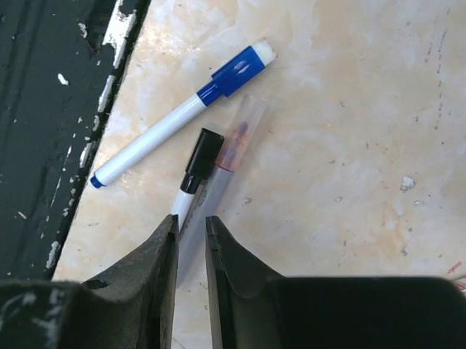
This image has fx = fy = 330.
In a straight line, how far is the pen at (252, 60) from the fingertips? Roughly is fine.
3 in
